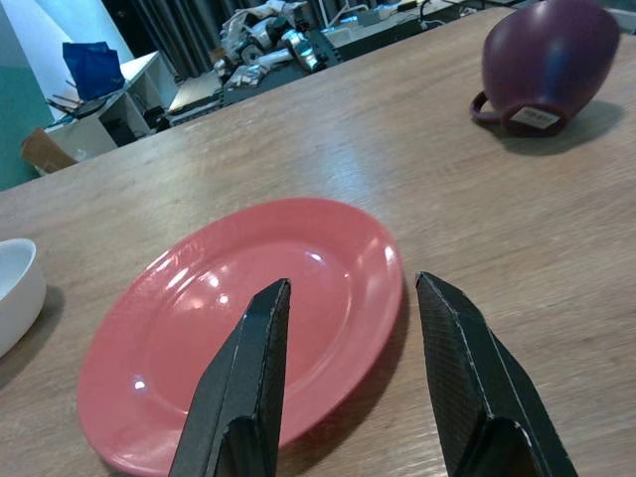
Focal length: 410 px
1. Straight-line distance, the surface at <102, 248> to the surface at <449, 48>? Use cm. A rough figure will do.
47 centimeters
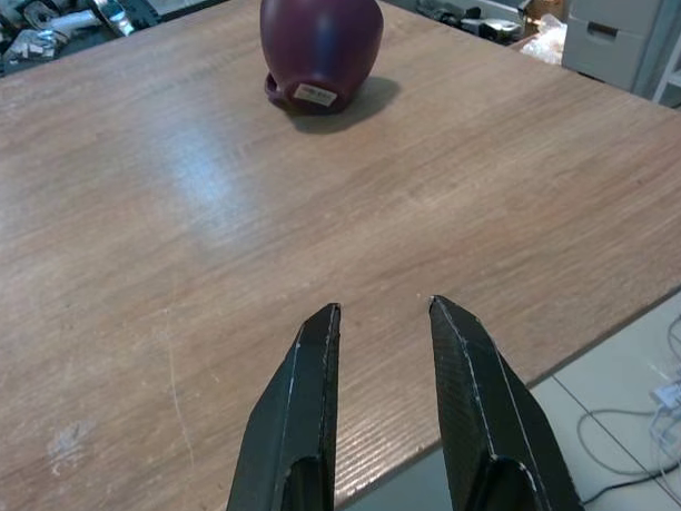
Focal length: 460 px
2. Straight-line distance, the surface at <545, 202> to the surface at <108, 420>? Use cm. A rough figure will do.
22 centimeters
